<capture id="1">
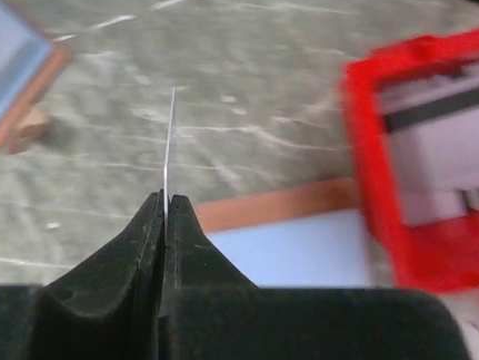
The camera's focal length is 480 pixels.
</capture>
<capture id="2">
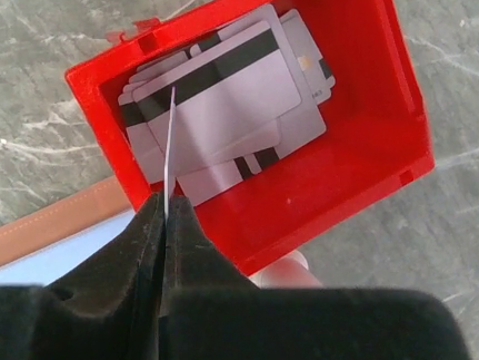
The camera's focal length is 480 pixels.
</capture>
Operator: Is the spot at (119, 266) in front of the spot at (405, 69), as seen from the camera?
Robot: Yes.
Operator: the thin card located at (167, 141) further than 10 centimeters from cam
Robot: Yes.
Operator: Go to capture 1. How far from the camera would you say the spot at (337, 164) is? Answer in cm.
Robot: ~31.4 centimeters.
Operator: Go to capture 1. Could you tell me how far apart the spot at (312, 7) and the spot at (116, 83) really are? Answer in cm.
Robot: ~13.2 centimeters.
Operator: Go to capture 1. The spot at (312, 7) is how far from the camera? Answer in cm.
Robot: ~29.6 centimeters.
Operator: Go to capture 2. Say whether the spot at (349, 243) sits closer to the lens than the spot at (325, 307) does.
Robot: No.
